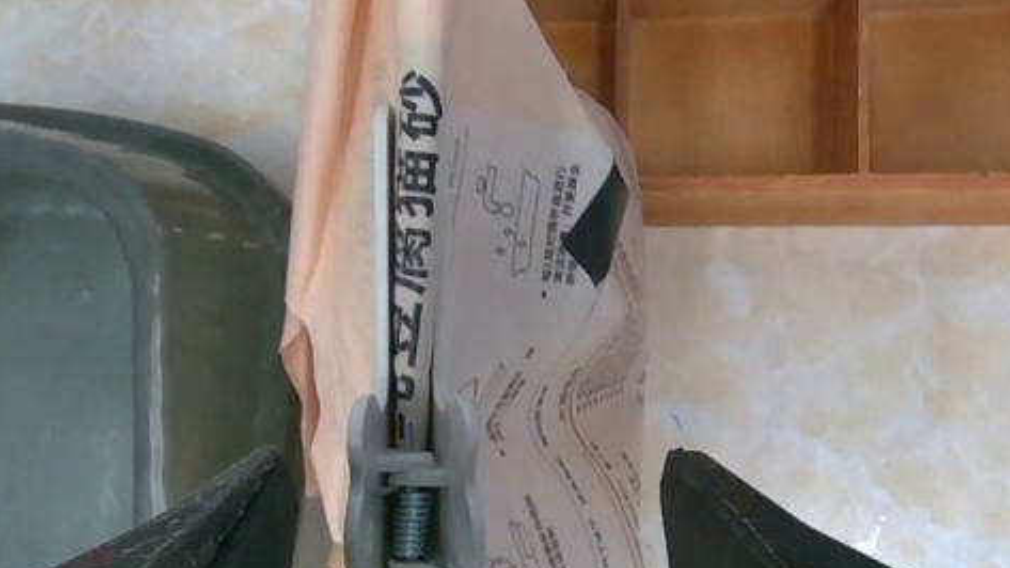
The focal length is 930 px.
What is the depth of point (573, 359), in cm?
25.9
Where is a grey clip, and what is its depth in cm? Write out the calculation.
Position in the image: (389, 468)
Opposite edges: (344, 534), (483, 534)
Span in the image = 483 - 344 = 139 px
Actual span: about 2.4 cm
Depth = focal length * actual span / span in the image = 930 * 2.4 / 139 = 16.1 cm
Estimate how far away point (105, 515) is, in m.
0.395
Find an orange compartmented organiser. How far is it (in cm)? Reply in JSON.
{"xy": [774, 39], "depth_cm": 37.1}
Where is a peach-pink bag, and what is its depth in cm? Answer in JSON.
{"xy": [534, 338], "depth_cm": 22.9}
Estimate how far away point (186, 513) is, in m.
0.112
